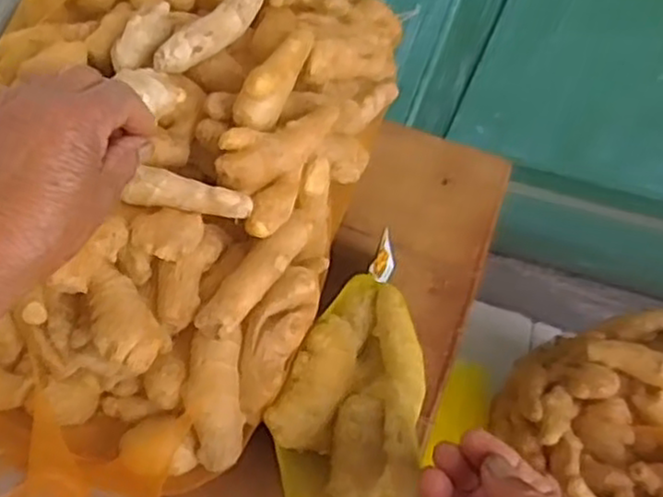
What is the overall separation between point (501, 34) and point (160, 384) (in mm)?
574

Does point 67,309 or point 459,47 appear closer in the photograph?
point 67,309

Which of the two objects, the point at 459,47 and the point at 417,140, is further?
the point at 459,47

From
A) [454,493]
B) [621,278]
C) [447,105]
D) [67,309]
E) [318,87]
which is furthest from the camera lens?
[621,278]

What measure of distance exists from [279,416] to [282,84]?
0.207 m

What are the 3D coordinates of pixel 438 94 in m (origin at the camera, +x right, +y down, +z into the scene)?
(0.125, -0.189, 0.891)

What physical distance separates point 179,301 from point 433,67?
55.1 centimetres

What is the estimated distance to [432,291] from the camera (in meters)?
0.543

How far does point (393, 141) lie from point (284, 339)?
9.91 inches

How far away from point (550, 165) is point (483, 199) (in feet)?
1.297

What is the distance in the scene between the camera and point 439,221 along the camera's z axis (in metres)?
0.580

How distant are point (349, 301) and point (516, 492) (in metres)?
0.170

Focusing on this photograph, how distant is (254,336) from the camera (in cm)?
43.3

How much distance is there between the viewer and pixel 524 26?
2.607ft

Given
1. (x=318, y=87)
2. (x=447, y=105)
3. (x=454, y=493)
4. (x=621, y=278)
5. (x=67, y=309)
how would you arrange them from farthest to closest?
1. (x=621, y=278)
2. (x=447, y=105)
3. (x=318, y=87)
4. (x=67, y=309)
5. (x=454, y=493)

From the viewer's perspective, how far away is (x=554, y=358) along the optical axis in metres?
0.846

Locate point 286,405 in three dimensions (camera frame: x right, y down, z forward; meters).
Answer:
(-0.029, 0.092, 0.426)

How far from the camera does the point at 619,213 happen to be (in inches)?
40.14

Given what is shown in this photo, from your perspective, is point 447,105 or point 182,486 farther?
point 447,105

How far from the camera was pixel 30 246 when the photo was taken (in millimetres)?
289

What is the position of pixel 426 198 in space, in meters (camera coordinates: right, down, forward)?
(0.072, -0.041, 0.591)

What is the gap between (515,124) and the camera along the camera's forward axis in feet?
2.978

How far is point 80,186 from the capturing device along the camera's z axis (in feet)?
1.006
